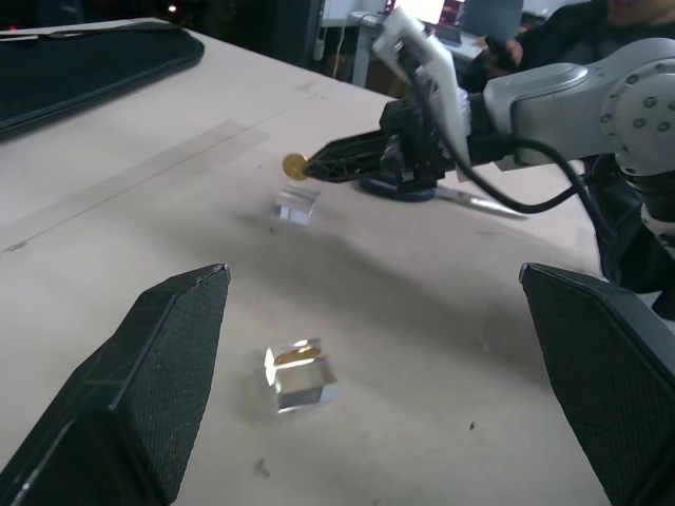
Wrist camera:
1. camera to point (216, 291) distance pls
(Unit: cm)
Its depth is about 9.4 cm.
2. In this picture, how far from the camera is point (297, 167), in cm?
Roughly 31.8 cm from the viewpoint.
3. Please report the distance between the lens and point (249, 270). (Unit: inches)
It's 10.4 in away.
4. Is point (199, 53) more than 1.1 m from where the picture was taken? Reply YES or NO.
NO
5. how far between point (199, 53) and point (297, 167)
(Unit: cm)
Approximately 36.0 cm.
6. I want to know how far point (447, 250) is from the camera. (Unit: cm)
I'd estimate 32.3 cm.
